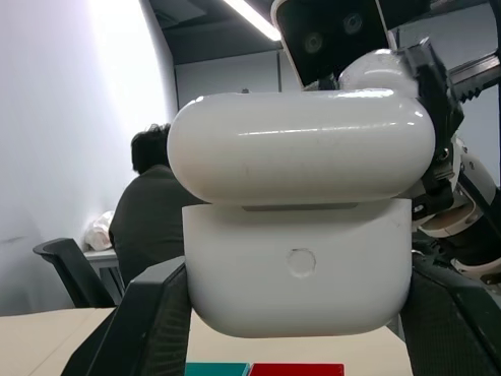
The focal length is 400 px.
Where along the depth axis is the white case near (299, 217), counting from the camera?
8.3 cm or so.
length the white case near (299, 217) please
That's around 4.9 cm.
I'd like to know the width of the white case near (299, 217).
I'd put it at 2.8 cm.
